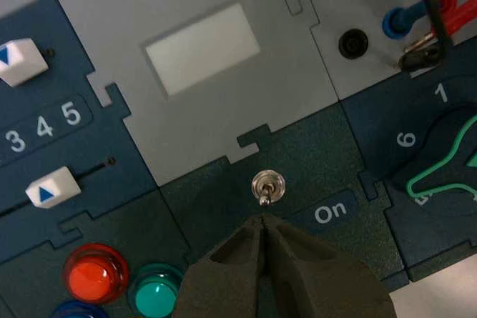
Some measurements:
**If someone meant to list the top switch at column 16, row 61 and the red button at column 96, row 269 from right to left but mistakenly went left to right, which would they name first, the red button at column 96, row 269 or the top switch?**
the top switch

**From the camera's view, is it untrue that the top switch is not to the right of the red button at column 96, row 269?**
no

